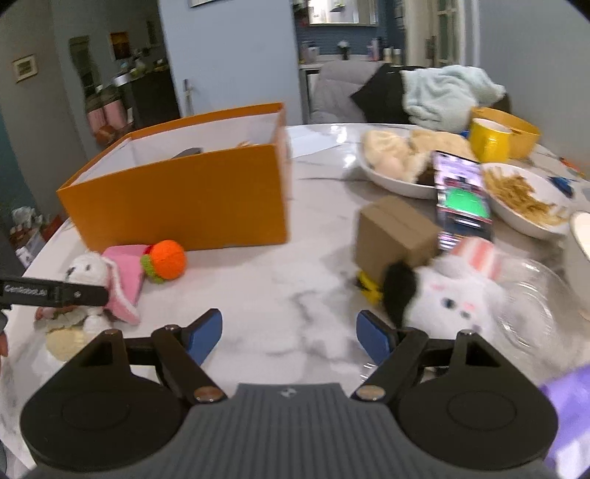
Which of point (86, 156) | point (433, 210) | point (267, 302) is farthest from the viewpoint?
point (86, 156)

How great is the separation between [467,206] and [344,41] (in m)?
2.316

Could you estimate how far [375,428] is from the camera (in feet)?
0.144

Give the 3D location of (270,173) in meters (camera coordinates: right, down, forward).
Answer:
(-0.020, -0.071, 0.255)

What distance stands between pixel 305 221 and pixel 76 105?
2854 millimetres

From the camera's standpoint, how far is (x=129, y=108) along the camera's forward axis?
7.606 ft

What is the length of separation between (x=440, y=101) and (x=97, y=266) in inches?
30.49

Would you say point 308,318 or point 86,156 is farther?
point 86,156

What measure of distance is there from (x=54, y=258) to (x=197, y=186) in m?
0.339

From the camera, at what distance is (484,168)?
34.6cm

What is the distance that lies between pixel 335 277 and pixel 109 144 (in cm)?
295.8

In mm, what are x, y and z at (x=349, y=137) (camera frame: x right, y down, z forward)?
(126, -243, 559)

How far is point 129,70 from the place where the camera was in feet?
7.609

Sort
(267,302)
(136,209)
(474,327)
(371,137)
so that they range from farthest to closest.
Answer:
(371,137)
(136,209)
(267,302)
(474,327)

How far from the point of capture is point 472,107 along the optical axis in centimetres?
51.9

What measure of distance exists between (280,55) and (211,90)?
0.551 metres

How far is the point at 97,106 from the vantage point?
6.839 feet

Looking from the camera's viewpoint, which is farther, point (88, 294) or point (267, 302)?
point (267, 302)

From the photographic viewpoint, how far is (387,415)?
47mm

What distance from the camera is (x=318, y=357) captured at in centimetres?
20.7

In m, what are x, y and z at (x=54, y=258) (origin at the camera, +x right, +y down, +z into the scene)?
(-0.417, 0.016, 0.350)

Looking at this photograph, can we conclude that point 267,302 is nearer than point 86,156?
Yes

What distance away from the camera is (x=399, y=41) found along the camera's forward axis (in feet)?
5.043
